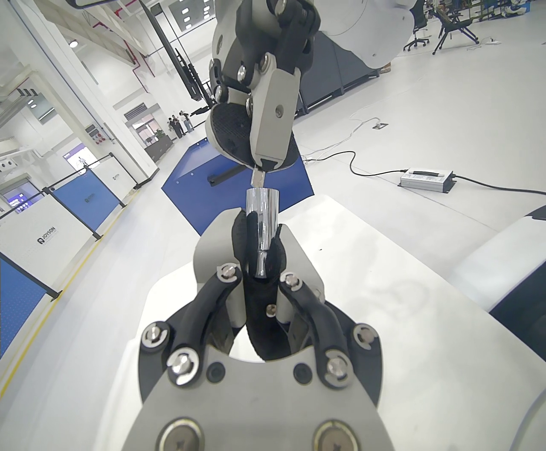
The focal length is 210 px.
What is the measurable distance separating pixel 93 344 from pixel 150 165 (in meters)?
5.630

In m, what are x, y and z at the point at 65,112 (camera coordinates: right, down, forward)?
(-4.614, -2.731, 4.418)

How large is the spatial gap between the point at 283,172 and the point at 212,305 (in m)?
0.587

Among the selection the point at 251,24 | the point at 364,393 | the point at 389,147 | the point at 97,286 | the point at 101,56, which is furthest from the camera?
the point at 101,56

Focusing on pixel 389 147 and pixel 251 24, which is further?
pixel 389 147

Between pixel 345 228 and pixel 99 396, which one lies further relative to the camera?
pixel 99 396

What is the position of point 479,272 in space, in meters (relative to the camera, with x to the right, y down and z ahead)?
(0.582, 0.114, 0.502)

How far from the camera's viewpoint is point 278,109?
108mm

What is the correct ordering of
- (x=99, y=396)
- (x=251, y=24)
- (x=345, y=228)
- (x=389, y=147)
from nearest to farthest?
(x=251, y=24), (x=345, y=228), (x=99, y=396), (x=389, y=147)

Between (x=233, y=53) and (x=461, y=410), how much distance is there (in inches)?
14.57

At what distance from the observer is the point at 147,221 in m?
3.224

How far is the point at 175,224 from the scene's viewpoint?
2.595 meters

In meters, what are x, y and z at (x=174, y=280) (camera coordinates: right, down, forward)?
(-0.252, 0.151, 0.592)

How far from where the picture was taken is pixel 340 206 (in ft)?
1.691

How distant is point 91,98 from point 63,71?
2.475ft

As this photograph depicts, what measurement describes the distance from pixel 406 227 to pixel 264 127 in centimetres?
130.5

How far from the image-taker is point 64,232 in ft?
10.436

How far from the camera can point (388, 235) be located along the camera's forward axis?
113.5cm

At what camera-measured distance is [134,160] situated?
18.016ft

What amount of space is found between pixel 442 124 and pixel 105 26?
7.468 meters

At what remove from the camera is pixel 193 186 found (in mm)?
600

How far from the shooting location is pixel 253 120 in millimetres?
109

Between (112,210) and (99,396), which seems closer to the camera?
(99,396)
